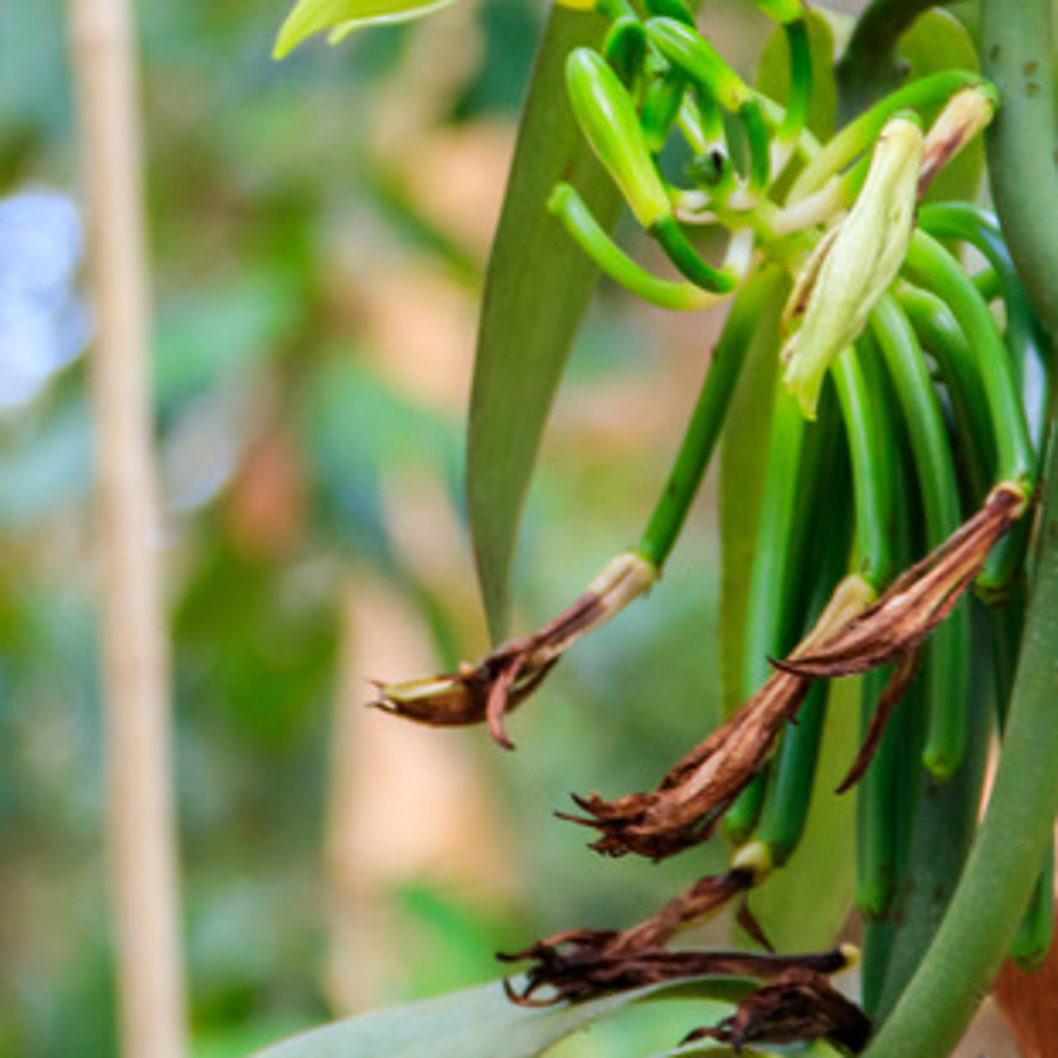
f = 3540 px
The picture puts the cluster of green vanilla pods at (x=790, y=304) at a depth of 65.4 cm.
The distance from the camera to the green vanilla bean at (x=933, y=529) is 70.3 cm.
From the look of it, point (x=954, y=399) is 71.4 cm from the camera.
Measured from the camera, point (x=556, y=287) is 79.4 cm away.
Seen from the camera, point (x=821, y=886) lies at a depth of 83.1 cm.
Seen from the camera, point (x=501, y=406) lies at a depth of 80.1 cm.
